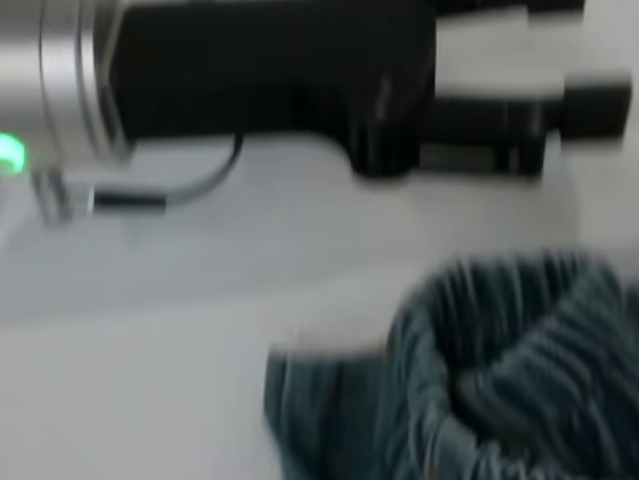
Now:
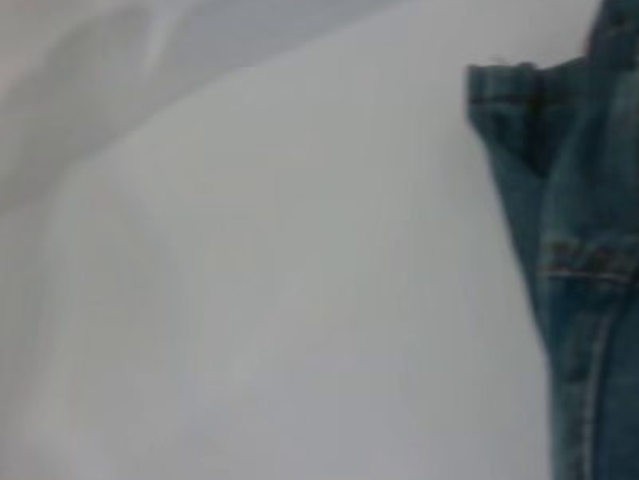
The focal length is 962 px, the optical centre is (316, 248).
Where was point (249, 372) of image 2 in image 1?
out of view
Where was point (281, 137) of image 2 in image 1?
[84, 355]
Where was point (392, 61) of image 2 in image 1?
[208, 289]
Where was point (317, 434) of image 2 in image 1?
out of view
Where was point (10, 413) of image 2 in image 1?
out of view
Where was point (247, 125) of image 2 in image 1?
[51, 332]
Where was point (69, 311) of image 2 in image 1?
out of view
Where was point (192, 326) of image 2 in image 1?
out of view
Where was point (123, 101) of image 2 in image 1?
out of view
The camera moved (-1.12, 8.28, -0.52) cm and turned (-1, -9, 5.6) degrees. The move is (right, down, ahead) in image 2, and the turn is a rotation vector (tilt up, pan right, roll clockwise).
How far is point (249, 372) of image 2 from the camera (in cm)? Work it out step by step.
Same point in image 1: out of view, so can't triangulate
Depth: about 32.6 cm
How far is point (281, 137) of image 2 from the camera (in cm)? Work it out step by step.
Same point in image 1: (84, 355)
Lens distortion: small
With the camera's turn undone = (84, 355) rotated by (1, 9, -5.6) degrees = (250, 350)
Parallax in y = 350 - 137 = 213 px
Pixels from centre = 350 - 248 = 102 px
Depth = (focal length * move down - pixels from centre * move ahead) / parallax = (962 * 8.28 - 102 * (-0.52)) / 213 = (7965.36 - (-53.04)) / 213 = 8018.4 / 213 = 37.6 cm
